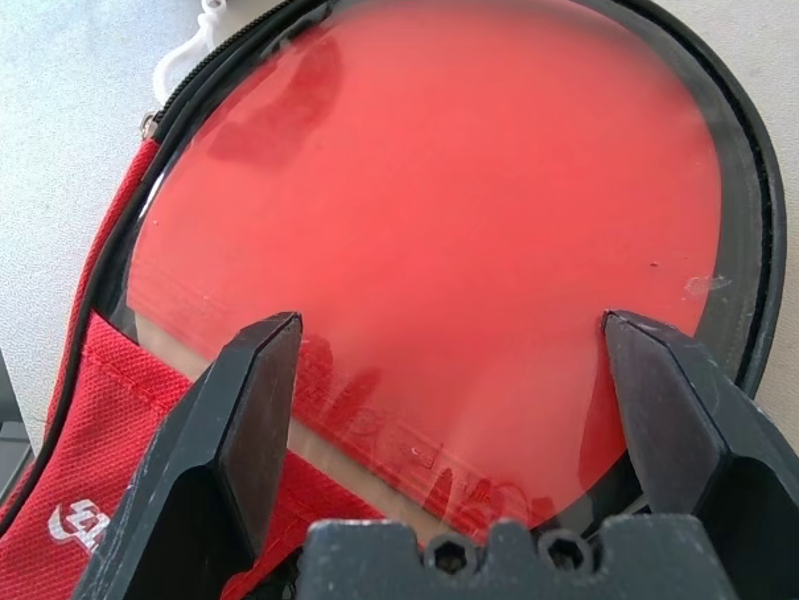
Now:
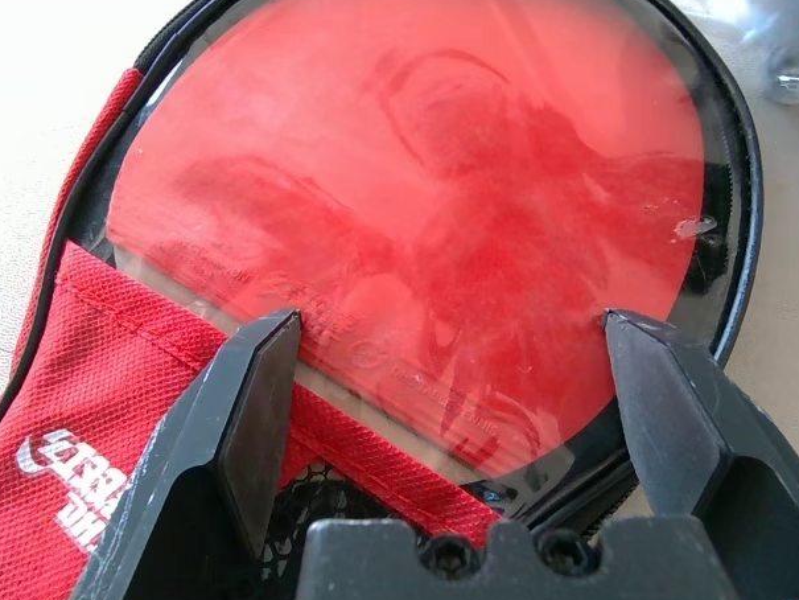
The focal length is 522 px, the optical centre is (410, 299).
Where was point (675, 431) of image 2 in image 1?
on the gripper
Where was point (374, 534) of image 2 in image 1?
on the gripper
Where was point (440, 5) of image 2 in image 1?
[500, 53]
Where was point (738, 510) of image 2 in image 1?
on the gripper
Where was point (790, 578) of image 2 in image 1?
on the gripper
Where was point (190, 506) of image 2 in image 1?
on the gripper
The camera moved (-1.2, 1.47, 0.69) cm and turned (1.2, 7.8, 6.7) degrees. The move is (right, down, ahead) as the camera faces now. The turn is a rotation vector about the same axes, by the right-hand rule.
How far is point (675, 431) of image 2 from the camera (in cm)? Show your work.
Same point in image 1: it moves with the camera, so can't triangulate
Depth by eye ≈ 8.8 cm
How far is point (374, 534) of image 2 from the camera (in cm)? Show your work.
Same point in image 1: it moves with the camera, so can't triangulate
Depth by eye ≈ 6.0 cm
